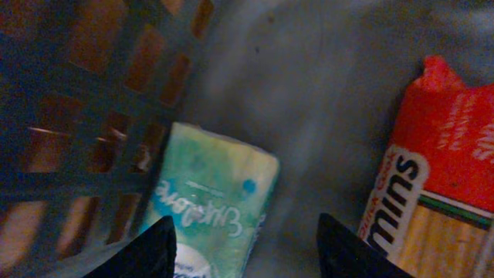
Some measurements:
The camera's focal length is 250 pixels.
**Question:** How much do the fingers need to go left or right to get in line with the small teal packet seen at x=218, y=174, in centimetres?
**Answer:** 1.3 cm to the left

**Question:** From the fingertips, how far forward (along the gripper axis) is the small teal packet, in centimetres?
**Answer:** about 2.8 cm

